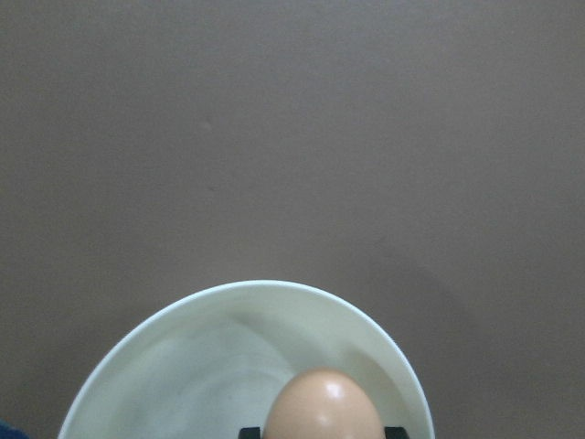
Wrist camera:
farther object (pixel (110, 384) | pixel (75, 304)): pixel (75, 304)
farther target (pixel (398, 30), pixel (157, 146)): pixel (398, 30)
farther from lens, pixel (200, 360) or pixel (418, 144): pixel (418, 144)
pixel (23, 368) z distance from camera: 16 cm
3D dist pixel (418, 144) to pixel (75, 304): 17 cm
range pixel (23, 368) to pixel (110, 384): 5 cm
